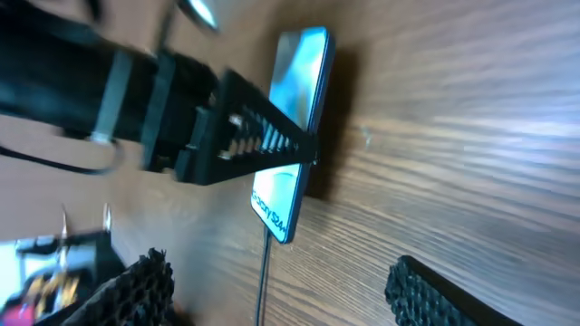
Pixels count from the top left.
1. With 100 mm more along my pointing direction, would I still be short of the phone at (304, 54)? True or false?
true
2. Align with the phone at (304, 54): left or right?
right
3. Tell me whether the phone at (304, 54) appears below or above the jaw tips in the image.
above
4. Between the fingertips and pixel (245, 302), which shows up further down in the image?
pixel (245, 302)
